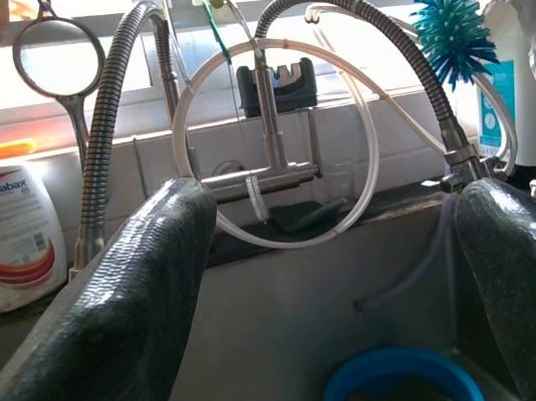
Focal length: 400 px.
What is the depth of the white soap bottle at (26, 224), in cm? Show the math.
Actual size ~ 12.8 cm
Opposite edges: (26, 164), (26, 304)
Size in the image = 304 - 164 = 140 px
Distance = focal length * actual size / size in the image = 400 * 12.8 / 140 = 36.6 cm
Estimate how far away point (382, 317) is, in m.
0.480
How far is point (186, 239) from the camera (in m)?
0.080
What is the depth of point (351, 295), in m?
0.461
